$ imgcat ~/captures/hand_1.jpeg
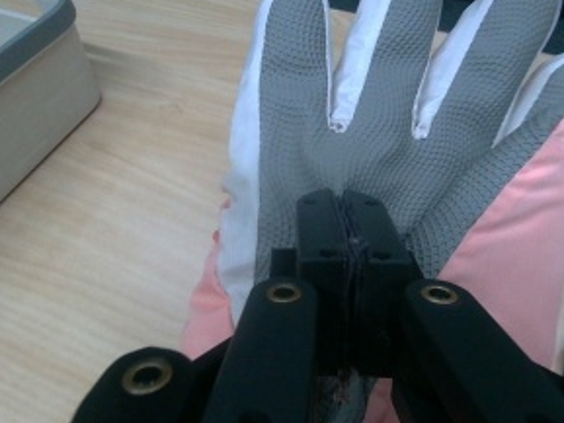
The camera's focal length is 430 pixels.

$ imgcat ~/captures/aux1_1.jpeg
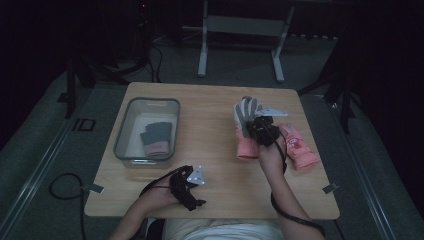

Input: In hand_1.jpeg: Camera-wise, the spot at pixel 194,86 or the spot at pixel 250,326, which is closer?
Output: the spot at pixel 250,326
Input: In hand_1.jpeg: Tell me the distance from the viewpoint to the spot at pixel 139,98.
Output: around 14.2 in
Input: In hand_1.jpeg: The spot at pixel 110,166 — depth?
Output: around 12.5 in
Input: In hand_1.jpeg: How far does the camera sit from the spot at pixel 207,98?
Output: around 14.0 in
